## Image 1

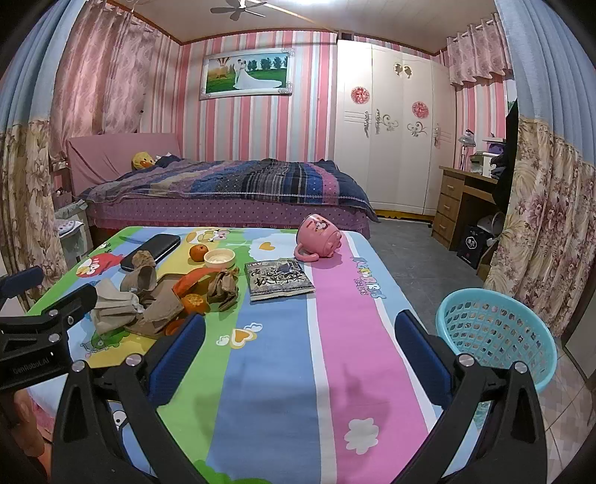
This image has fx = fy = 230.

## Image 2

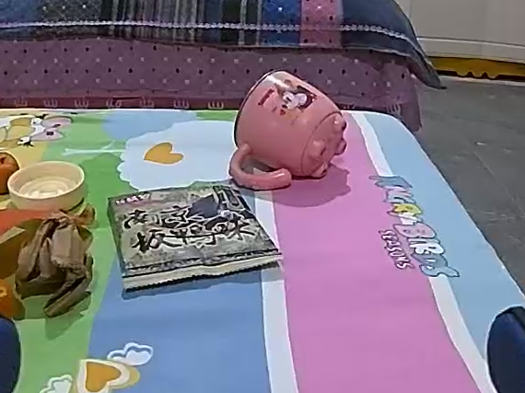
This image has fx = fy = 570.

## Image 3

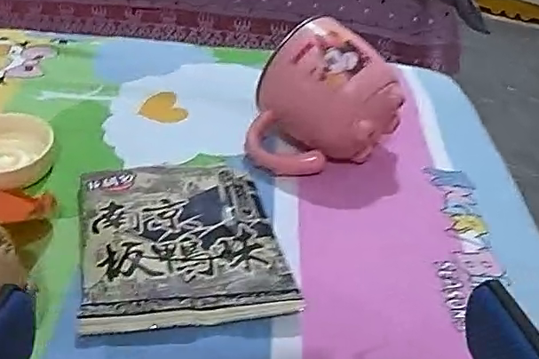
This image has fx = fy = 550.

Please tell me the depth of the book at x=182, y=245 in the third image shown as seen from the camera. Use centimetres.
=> 25.3
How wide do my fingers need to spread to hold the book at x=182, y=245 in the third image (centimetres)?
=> 9.3
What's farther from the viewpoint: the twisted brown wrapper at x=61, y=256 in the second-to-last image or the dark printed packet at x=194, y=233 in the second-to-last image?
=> dark printed packet
